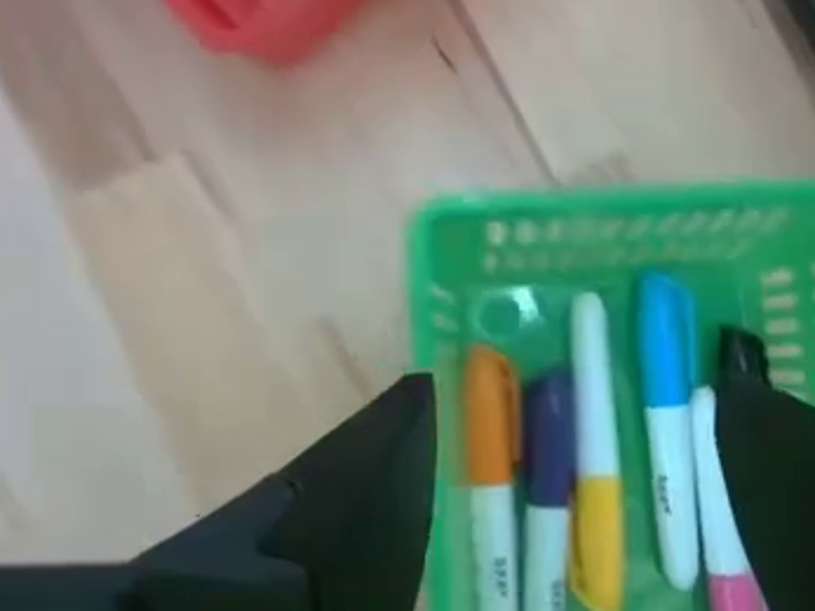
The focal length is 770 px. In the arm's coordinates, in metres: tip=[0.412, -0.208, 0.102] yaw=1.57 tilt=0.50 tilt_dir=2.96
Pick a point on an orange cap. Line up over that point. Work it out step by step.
Orange cap: pixel (492, 388)
Spot straight below the gripper: (503, 380)
Gap right in the picture ≈ -0.003 m
Gap up in the picture ≈ -0.002 m
Picture right, in the arm's axes = (cos(yaw), sin(yaw)) = (cos(1.57), sin(1.57)) = (0.001, 1.000)
Picture up, in the arm's axes = (-sin(yaw), cos(yaw)) = (-1.000, 0.001)
Move = gap right × picture right + gap up × picture up = -0.003 × (0.001, 1.000) + (-0.002) × (-1.000, 0.001) = (0.002, -0.003) m
Target = tip + move = (0.412, -0.208) + (0.002, -0.003) = (0.414, -0.211) m
Length of the move = √(0.002² + (-0.003)²) = 0.004 m
Lined up before the move (within 0.02 m)? 0.004 < 0.02, so yes
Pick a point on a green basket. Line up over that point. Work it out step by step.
Green basket: pixel (778, 250)
Spot straight below the gripper: (503, 380)
Gap right in the picture ≈ 0.073 m
Gap up in the picture ≈ 0.035 m
Picture right, in the arm's axes = (cos(yaw), sin(yaw)) = (cos(1.57), sin(1.57)) = (0.001, 1.000)
Picture up, in the arm's axes = (-sin(yaw), cos(yaw)) = (-1.000, 0.001)
Move = gap right × picture right + gap up × picture up = 0.073 × (0.001, 1.000) + 0.035 × (-1.000, 0.001) = (-0.035, 0.073) m
Target = tip + move = (0.412, -0.208) + (-0.035, 0.073) = (0.377, -0.135) m
Length of the move = √((-0.035)² + 0.073²) = 0.081 m
Lined up before the move (within 0.02 m)? 0.081 ≥ 0.02, so no
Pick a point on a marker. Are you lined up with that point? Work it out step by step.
Marker: pixel (665, 313)
Spot straight below the gripper: (503, 380)
Gap right in the picture ≈ 0.045 m
Gap up in the picture ≈ 0.019 m
Picture right, in the arm's axes = (cos(yaw), sin(yaw)) = (cos(1.57), sin(1.57)) = (0.001, 1.000)
Picture up, in the arm's axes = (-sin(yaw), cos(yaw)) = (-1.000, 0.001)
Move = gap right × picture right + gap up × picture up = 0.045 × (0.001, 1.000) + 0.019 × (-1.000, 0.001) = (-0.019, 0.045) m
Target = tip + move = (0.412, -0.208) + (-0.019, 0.045) = (0.393, -0.163) m
Length of the move = √((-0.019)² + 0.045²) = 0.049 m
Lined up (within 0.02 m)? 0.049 ≥ 0.02, so no
